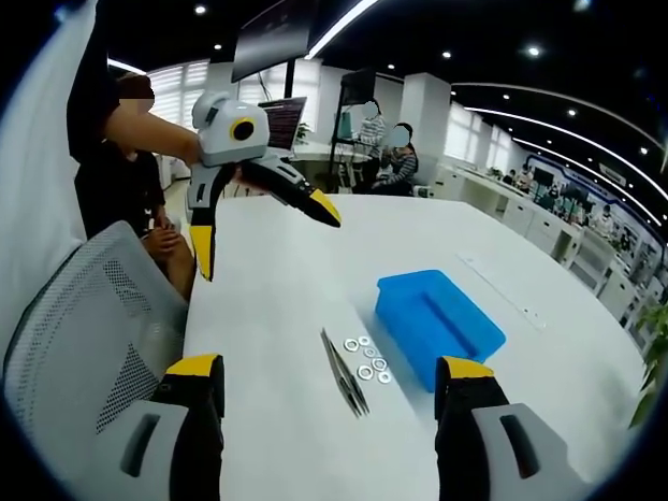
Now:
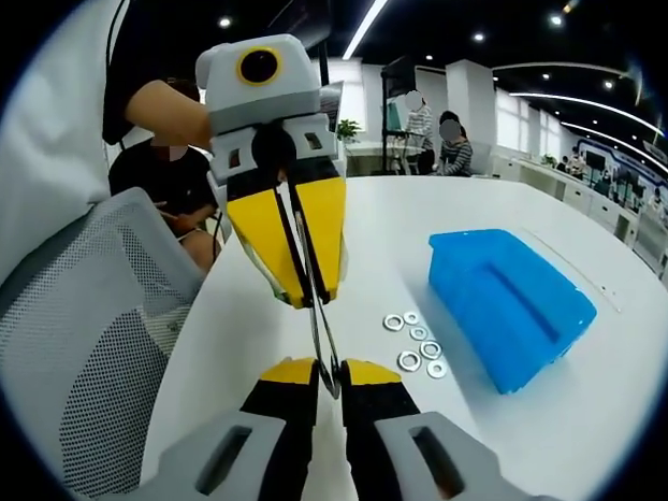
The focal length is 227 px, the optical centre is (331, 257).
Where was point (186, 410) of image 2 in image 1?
hidden
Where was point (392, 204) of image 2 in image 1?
[342, 230]
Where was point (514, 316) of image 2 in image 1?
[441, 338]
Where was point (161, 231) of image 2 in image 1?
[146, 263]
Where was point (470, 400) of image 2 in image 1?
[410, 398]
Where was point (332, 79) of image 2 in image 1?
hidden
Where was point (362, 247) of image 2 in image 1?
[320, 278]
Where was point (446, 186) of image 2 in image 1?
[390, 208]
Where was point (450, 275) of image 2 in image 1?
[393, 311]
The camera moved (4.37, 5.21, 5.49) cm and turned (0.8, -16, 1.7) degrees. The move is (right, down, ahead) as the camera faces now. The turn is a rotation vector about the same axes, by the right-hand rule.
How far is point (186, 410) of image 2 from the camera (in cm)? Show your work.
Match in image 1: hidden, so can't triangulate
Estimated depth ≈ 11.4 cm
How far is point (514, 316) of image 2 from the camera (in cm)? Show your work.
Match in image 1: (441, 338)
Lens distortion: too large to triangulate
Estimated depth ≈ 16.6 cm
